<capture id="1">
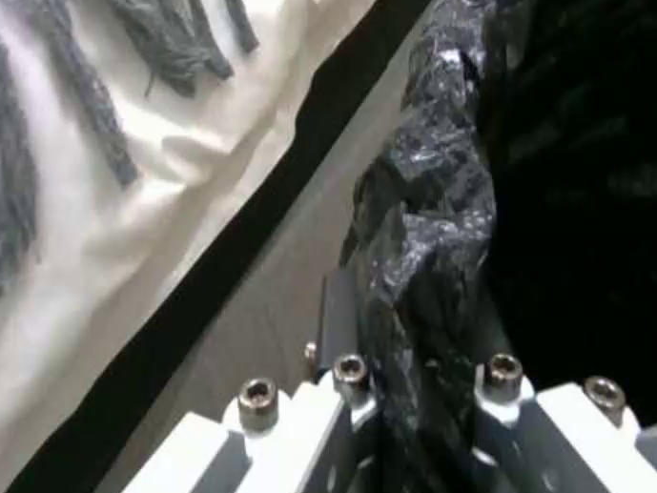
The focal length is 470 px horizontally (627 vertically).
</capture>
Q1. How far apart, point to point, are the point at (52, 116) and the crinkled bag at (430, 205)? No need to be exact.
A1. 228 mm.

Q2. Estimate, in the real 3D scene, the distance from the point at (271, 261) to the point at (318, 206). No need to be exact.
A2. 90 mm.

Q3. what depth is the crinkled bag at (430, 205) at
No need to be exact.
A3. 99 mm.

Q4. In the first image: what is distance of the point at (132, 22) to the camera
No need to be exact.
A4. 298 mm.

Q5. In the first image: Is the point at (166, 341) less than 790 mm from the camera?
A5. Yes.

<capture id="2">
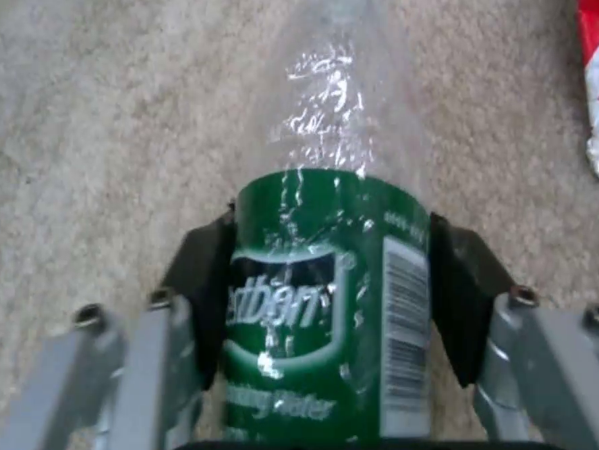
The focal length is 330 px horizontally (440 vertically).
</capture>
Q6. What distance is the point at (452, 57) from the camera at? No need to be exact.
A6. 146 mm.

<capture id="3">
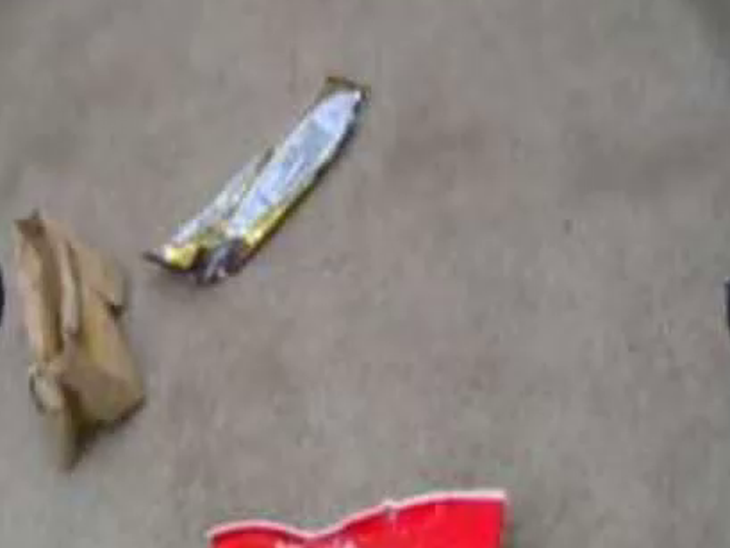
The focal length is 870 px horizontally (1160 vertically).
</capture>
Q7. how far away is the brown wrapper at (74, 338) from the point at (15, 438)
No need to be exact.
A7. 81 mm.

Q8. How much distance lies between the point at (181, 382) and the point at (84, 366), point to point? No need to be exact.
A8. 67 mm.

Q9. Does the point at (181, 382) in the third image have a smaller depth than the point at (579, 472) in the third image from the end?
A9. No.

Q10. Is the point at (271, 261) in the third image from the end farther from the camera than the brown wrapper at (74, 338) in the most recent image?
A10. No.

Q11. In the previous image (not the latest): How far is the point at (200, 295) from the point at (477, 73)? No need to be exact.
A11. 135 mm.

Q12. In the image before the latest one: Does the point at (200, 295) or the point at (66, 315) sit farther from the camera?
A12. The point at (66, 315).

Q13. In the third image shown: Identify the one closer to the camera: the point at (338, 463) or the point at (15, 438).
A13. The point at (338, 463).

